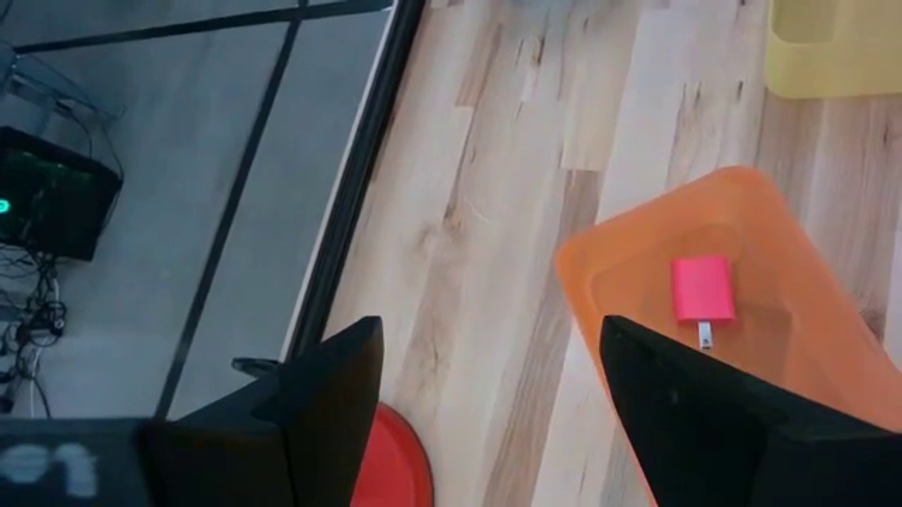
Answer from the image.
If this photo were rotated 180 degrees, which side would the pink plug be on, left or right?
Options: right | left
left

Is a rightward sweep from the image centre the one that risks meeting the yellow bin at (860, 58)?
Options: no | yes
yes

